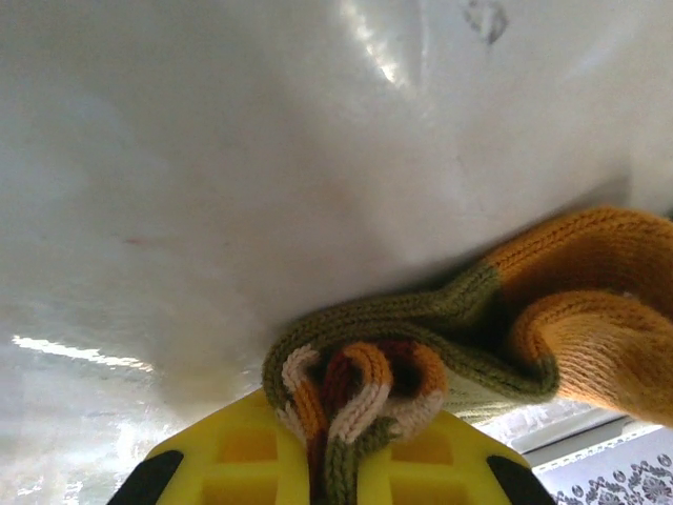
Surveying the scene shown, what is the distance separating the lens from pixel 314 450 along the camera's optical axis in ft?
0.22

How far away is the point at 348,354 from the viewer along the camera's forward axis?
0.228 feet

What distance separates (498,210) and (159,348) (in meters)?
0.06

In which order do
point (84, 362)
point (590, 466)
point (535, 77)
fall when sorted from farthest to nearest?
point (590, 466) > point (84, 362) > point (535, 77)

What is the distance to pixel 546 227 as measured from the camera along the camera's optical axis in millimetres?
71

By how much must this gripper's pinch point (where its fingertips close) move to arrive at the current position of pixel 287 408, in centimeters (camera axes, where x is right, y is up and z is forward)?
(-0.8, 0.8, -2.3)

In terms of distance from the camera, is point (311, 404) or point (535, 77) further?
point (311, 404)

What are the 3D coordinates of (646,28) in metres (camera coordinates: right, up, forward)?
(0.036, 0.026, 0.047)

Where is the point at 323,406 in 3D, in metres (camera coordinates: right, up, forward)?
(-0.001, -0.025, 0.070)

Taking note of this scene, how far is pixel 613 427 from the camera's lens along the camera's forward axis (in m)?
0.37

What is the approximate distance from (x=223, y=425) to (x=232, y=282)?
27 millimetres

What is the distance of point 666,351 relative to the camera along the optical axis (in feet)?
0.23

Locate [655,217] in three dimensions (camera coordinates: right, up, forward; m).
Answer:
(0.054, 0.006, 0.067)

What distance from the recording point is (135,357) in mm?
71

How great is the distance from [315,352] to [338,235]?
0.02 metres

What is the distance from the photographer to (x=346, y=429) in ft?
0.21

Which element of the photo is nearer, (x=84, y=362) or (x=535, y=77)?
(x=535, y=77)

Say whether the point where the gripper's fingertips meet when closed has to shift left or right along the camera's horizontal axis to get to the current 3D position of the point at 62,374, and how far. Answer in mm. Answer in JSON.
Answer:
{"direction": "left", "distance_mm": 46}

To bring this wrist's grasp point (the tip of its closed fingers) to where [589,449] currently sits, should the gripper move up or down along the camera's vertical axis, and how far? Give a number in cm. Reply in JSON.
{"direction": "down", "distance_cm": 14.5}

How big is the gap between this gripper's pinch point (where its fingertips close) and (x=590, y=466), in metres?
0.66

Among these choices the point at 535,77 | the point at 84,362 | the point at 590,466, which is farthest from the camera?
the point at 590,466

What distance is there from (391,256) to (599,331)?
0.139ft

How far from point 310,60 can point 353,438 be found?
0.05m

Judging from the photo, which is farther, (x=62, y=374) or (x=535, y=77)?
(x=62, y=374)

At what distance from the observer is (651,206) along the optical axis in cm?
7.9

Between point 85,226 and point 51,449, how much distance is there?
0.238 ft

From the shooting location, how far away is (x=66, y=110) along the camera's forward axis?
0.119ft
